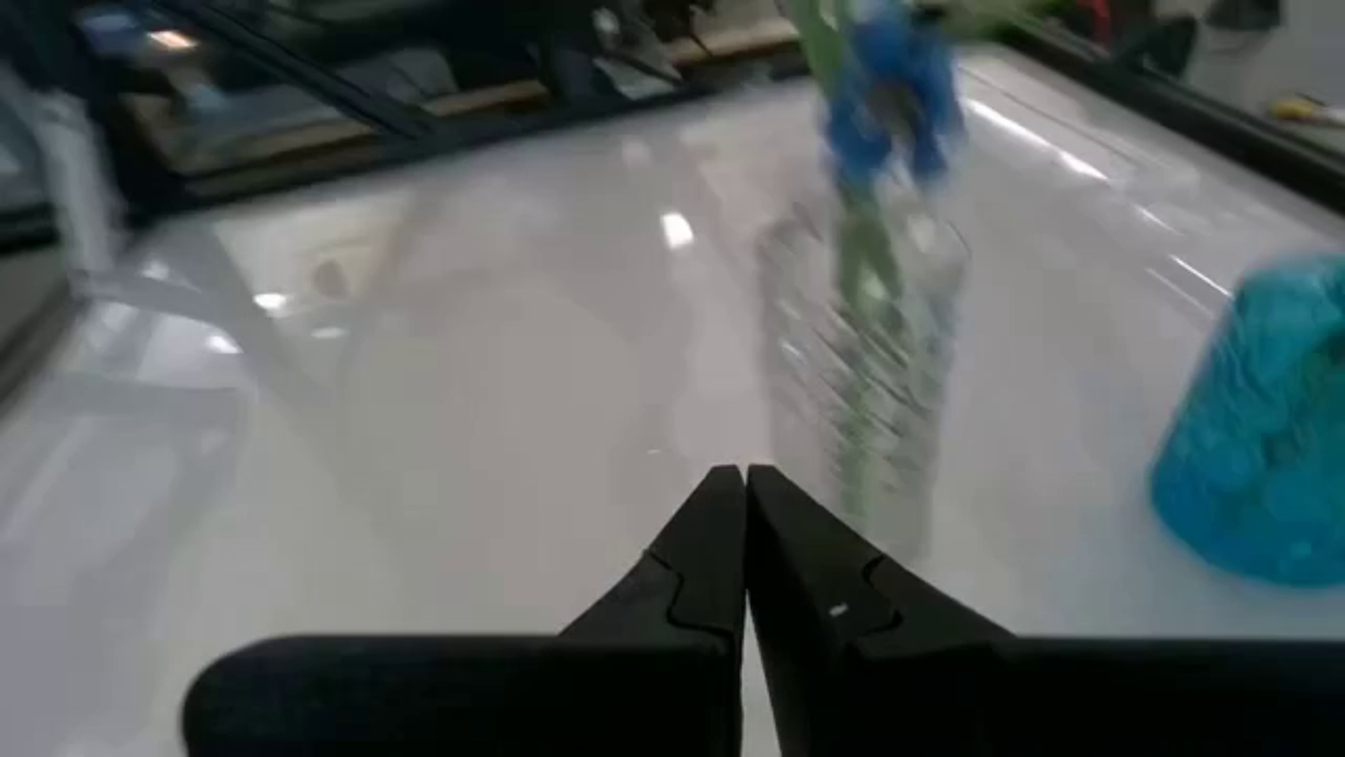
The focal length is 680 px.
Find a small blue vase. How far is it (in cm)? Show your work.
Position in the image: (1249, 469)
Endpoints: (1248, 276), (1248, 575)
Apparent span = 575 − 276 = 299 px
Actual span ≈ 9.7 cm
Depth = focal length × actual span / apparent span = 680 × 9.7 / 299 = 22.1 cm
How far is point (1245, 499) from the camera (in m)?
0.208
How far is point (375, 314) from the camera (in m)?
0.405
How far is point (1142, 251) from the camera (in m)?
0.346
